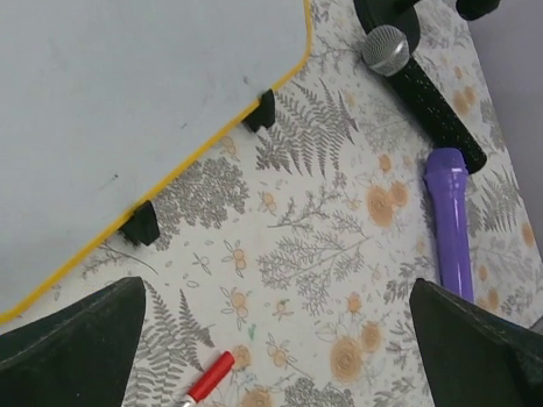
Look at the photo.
1. Report the depth value at the whiteboard at (93, 90). I need it in inches.
about 10.0 inches
2. Distance from camera to the spot at (199, 157) minus distance to the spot at (107, 397): what is it in inches?
about 9.8 inches
3. what depth is the spot at (146, 113) at
I need it in inches.
about 11.3 inches
4. Checking: how far is the spot at (427, 226) from my camera right now in inches?
about 21.4 inches
5. is the spot at (279, 166) more distant from the lens than the spot at (249, 309)
Reply YES or NO.
YES
6. Give me the range from the camera to the spot at (442, 404). I need it in inches.
about 4.7 inches
